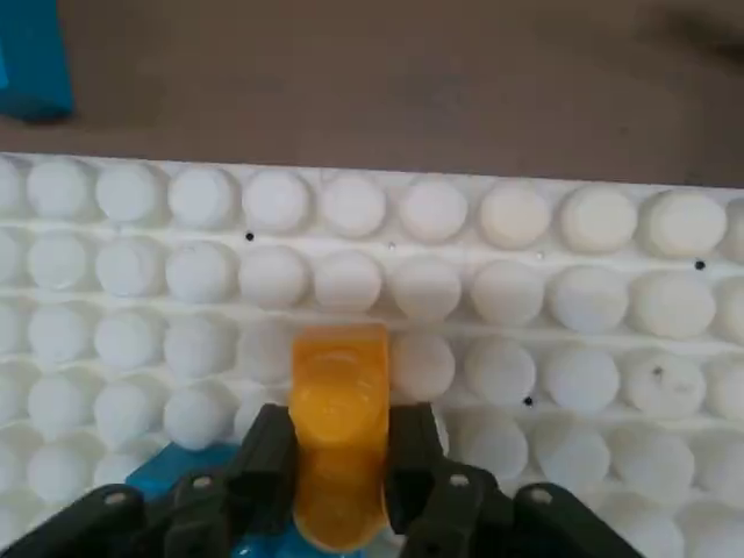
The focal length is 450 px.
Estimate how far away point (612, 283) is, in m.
0.170
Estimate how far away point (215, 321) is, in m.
0.189
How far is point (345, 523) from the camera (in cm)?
12.2
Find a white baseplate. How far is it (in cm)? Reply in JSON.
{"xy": [580, 303], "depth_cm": 17.1}
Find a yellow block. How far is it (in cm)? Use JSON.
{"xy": [340, 436], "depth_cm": 11.9}
